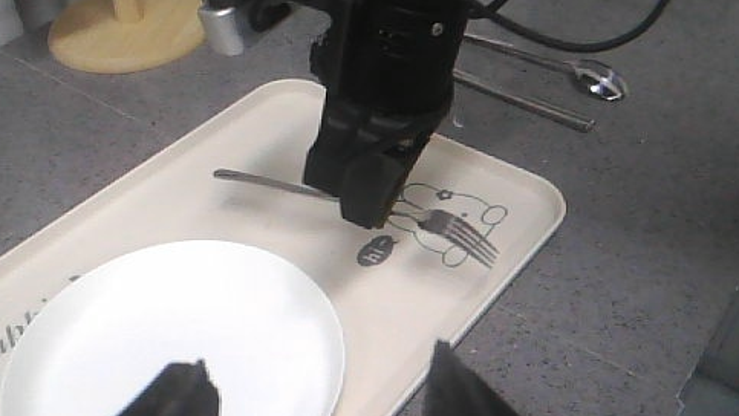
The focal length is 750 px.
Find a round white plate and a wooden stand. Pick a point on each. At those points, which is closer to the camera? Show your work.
Round white plate: pixel (228, 305), depth: about 45.2 cm
Wooden stand: pixel (129, 26), depth: about 69.2 cm
Compare the depths: 45.2 < 69.2
Closer: round white plate
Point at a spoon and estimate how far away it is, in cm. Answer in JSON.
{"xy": [595, 78], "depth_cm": 60.3}
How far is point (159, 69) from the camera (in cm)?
65.8
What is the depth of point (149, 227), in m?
0.511
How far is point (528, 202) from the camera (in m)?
0.508
